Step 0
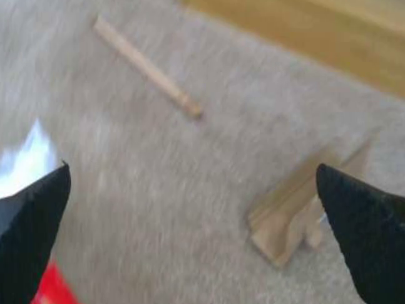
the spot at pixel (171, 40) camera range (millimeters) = 573
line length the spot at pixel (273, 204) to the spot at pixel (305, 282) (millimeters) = 81
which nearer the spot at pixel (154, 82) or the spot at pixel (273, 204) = spot at pixel (273, 204)
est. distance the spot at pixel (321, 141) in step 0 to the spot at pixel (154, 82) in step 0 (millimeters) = 279
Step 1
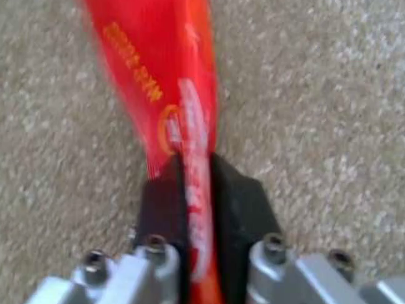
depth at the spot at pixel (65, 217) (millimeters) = 115
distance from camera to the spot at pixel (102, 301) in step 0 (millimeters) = 308
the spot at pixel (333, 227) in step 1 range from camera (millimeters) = 125
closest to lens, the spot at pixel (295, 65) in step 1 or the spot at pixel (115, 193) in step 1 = spot at pixel (115, 193) in step 1
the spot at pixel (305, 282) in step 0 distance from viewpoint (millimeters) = 370
